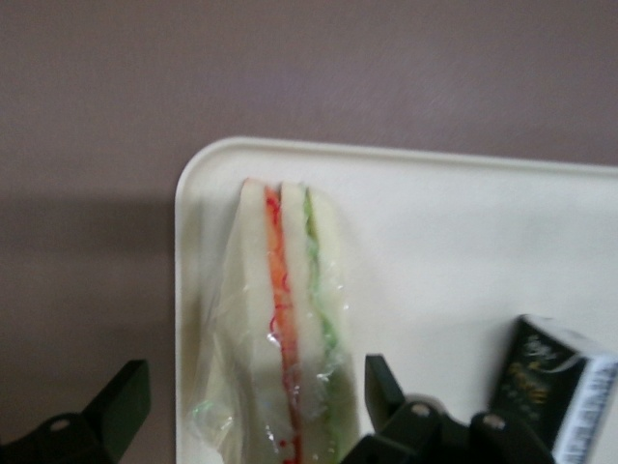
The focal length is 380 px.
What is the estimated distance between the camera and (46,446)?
0.093 meters

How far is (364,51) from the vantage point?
19.9 centimetres

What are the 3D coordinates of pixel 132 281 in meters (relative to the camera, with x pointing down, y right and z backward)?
(0.025, -0.099, -0.207)

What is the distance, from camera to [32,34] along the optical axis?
0.181 metres

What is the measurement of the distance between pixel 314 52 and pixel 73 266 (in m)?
0.173

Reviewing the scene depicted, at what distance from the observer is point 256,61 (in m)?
0.194

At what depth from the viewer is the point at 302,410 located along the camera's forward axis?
149mm

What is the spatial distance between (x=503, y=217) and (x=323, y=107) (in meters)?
0.125

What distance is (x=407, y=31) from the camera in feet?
0.655

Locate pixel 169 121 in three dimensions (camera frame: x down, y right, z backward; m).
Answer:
(-0.060, -0.074, -0.195)

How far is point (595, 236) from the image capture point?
23.2 centimetres

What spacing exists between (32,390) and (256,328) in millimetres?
154

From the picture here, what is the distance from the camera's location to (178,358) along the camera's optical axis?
215 millimetres

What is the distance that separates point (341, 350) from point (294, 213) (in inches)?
2.79

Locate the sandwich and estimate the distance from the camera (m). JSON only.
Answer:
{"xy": [291, 318], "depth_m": 0.162}

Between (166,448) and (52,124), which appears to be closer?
(52,124)

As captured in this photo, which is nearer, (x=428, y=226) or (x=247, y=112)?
(x=247, y=112)
